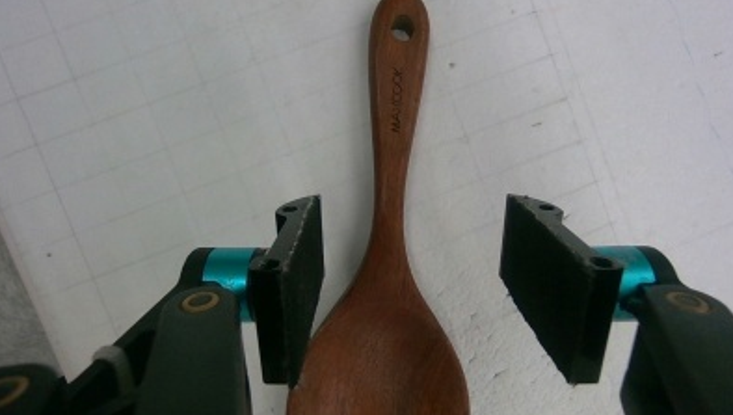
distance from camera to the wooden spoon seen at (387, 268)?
157 millimeters
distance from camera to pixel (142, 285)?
167 millimeters
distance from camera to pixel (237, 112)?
167 millimeters
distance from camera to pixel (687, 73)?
174 millimeters
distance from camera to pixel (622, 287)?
73 millimeters
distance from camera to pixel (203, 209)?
167 millimeters
